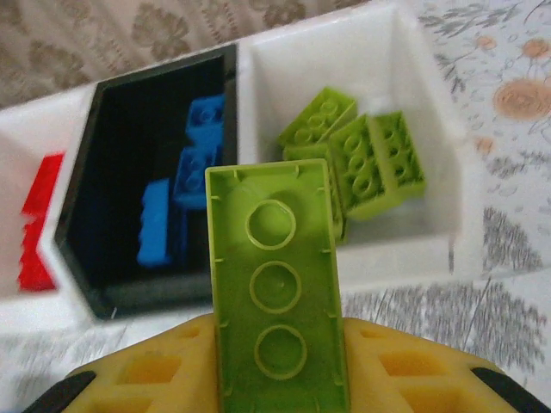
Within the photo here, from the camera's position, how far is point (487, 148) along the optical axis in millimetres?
242

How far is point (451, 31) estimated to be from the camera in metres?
0.30

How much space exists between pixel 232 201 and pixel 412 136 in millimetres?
184

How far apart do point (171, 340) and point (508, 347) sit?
195 millimetres

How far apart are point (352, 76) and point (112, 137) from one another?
19.4cm

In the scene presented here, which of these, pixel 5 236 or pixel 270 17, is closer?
pixel 5 236

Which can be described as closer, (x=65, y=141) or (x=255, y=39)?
(x=255, y=39)

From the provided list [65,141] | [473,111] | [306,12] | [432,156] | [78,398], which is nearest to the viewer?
[78,398]

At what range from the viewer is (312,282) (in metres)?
0.09

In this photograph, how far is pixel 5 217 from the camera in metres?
0.29

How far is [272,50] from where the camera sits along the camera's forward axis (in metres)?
0.24

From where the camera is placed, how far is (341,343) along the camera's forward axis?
80mm

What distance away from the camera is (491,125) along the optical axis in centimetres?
25.0

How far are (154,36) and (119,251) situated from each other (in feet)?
0.89

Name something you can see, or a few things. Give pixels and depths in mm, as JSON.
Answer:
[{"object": "lime green lego", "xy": [277, 284], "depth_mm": 85}, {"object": "white tray", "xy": [435, 120], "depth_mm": 182}]

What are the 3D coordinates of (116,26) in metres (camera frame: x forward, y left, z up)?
(0.372, 0.181, 0.202)

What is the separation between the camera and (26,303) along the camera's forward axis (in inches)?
9.03

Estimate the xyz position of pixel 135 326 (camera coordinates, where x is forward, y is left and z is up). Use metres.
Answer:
(0.250, 0.107, -0.090)
